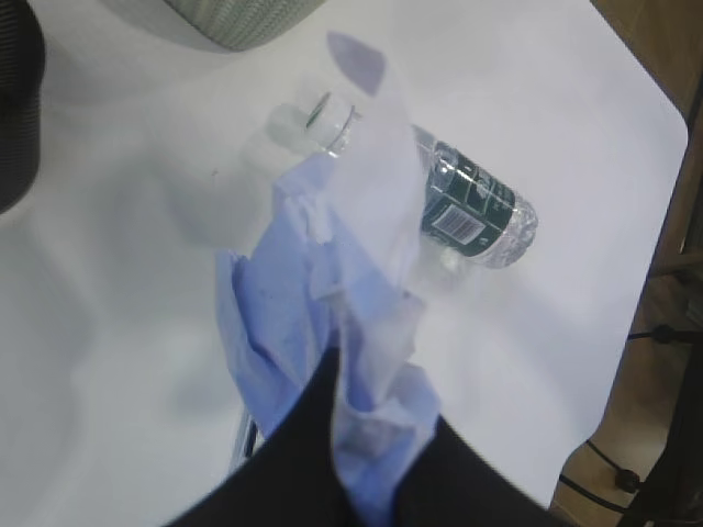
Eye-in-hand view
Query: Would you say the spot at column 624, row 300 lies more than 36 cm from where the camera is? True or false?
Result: True.
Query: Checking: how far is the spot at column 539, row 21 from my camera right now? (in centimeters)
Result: About 53.2 cm.
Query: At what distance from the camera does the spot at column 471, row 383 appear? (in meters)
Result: It's about 0.396 m away.
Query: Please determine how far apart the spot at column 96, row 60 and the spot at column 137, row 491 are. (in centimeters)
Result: I'd say 23.6 cm.
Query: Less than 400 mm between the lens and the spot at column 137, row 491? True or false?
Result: True.
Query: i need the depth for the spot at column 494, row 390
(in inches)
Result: Somewhere near 16.0 in.
